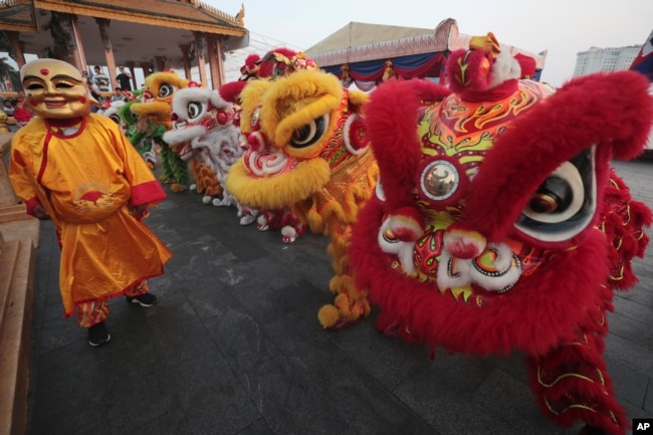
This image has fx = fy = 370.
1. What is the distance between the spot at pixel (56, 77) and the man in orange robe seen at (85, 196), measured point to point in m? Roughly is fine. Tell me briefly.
Approximately 0.6 m.
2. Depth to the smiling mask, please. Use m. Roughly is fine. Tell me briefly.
Somewhere near 1.8 m.
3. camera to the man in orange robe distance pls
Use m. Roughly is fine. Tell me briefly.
About 1.9 m from the camera.
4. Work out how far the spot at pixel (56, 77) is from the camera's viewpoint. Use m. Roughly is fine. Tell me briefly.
It's about 1.8 m away.
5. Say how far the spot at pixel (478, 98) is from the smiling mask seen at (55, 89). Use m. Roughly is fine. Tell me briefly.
Around 2.0 m.
